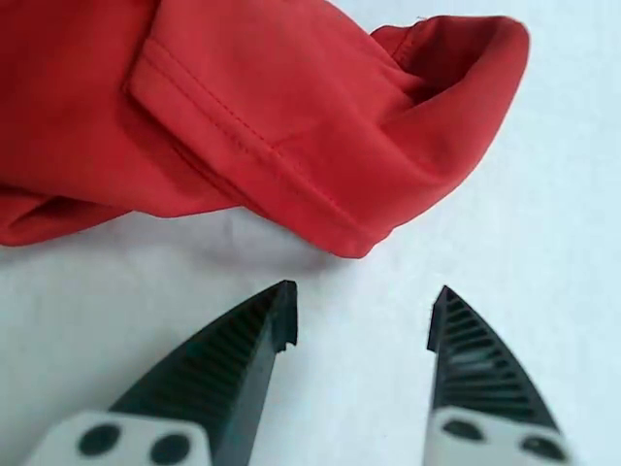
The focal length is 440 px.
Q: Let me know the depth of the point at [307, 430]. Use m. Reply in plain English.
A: The point at [307, 430] lies at roughly 0.146 metres from the camera.
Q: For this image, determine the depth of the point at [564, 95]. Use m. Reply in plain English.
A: The point at [564, 95] lies at roughly 0.226 metres from the camera.
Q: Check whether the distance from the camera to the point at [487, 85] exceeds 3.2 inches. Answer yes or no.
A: Yes.
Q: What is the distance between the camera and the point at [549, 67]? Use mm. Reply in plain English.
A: Relative to the camera, the point at [549, 67] sits at a depth of 230 millimetres.
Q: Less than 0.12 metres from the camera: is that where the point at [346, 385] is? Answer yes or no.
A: No.
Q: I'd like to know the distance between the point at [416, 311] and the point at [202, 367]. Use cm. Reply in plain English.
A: Straight-line distance, the point at [416, 311] to the point at [202, 367]: 9.7 centimetres.
